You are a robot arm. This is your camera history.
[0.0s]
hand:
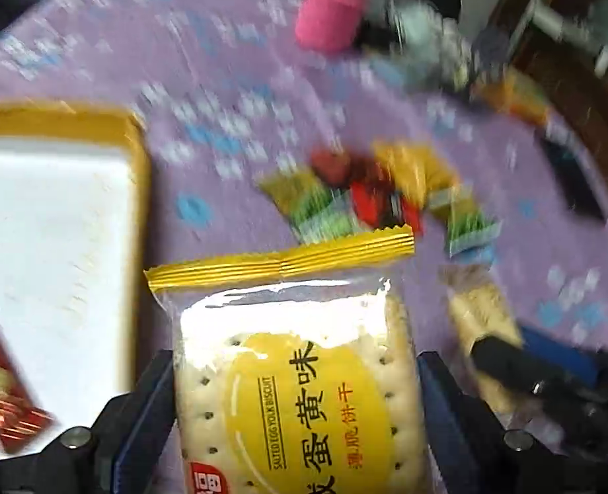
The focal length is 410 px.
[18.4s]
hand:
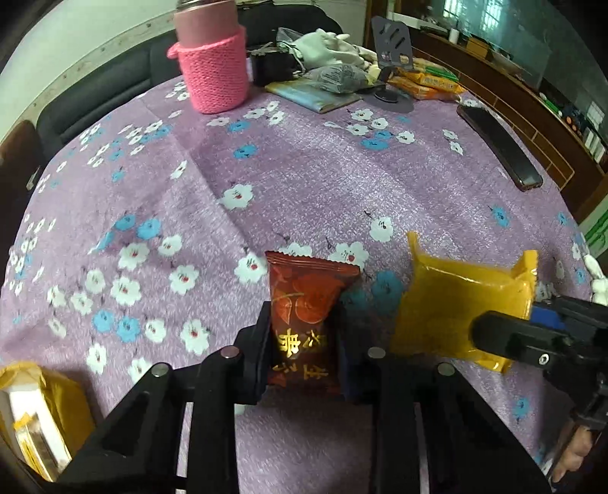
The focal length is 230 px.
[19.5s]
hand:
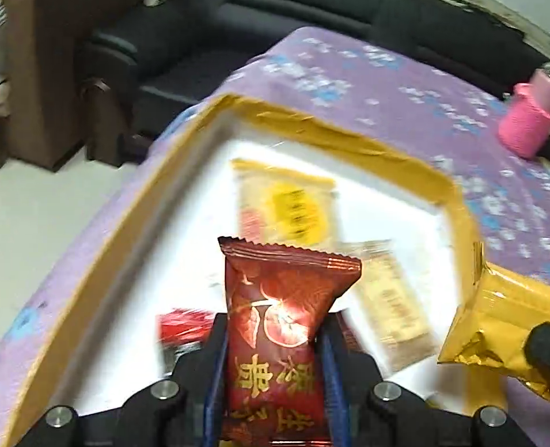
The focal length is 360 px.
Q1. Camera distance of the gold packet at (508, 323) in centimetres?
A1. The distance between the lens and the gold packet at (508, 323) is 13.4 cm.

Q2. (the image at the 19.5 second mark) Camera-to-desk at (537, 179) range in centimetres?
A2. The camera sees the desk at (537, 179) at a depth of 43.5 cm.

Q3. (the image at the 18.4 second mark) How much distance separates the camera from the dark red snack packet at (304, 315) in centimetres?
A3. Relative to the camera, the dark red snack packet at (304, 315) sits at a depth of 9.3 cm.

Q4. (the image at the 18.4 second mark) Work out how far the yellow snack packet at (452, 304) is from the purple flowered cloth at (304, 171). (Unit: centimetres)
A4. Going straight from the yellow snack packet at (452, 304) to the purple flowered cloth at (304, 171) covers 13.6 cm.

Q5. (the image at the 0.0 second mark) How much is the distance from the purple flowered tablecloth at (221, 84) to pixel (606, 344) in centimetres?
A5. Going straight from the purple flowered tablecloth at (221, 84) to pixel (606, 344) covers 44.1 cm.

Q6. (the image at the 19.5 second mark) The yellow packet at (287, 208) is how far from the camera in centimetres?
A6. The photo places the yellow packet at (287, 208) at a depth of 22.8 cm.

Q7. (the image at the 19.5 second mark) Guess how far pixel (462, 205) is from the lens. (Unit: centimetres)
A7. The distance from the camera to pixel (462, 205) is 26.3 cm.

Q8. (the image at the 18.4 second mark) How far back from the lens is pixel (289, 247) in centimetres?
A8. From where the picture was taken, pixel (289, 247) is about 14.4 cm away.

